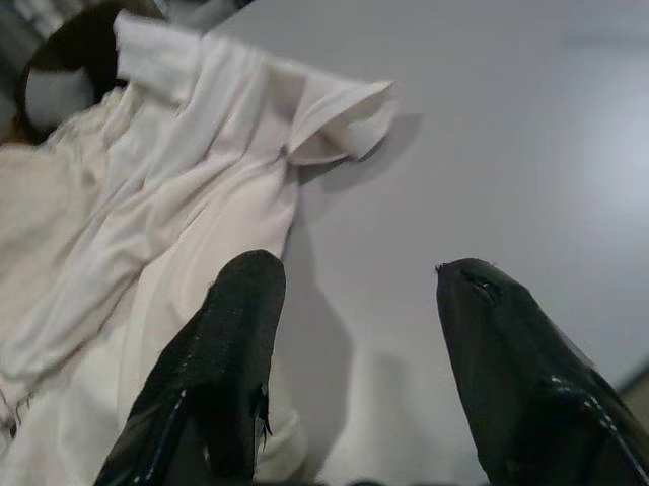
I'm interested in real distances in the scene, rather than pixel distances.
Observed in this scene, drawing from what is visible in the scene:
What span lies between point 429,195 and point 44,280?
25.7 centimetres

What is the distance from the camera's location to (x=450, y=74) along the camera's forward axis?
0.284 m

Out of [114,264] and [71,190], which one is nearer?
[114,264]

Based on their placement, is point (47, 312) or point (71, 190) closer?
point (47, 312)

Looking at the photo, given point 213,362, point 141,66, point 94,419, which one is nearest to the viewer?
point 213,362

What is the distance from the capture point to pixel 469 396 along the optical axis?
0.279ft

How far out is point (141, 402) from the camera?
2.38 inches

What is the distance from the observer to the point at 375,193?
0.238 metres

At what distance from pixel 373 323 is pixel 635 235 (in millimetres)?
110

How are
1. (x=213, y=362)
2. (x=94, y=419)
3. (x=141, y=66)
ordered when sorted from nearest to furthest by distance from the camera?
(x=213, y=362)
(x=94, y=419)
(x=141, y=66)

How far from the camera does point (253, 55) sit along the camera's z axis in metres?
0.300

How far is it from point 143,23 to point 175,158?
0.352 ft

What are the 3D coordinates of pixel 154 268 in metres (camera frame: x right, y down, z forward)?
(-0.090, 0.011, 0.213)

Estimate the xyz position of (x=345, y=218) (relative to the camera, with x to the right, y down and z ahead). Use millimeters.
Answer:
(10, -17, 235)

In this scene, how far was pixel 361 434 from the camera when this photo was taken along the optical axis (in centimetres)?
15.4

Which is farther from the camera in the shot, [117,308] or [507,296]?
[117,308]

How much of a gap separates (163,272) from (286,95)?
5.16 inches

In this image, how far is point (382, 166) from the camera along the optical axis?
251 mm

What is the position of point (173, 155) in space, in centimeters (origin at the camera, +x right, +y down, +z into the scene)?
(-9.4, -5.7, 24.9)

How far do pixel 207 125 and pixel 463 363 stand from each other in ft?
0.742

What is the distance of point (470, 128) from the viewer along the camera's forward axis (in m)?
0.240

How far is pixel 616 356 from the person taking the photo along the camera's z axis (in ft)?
0.446

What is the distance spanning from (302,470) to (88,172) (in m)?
0.315
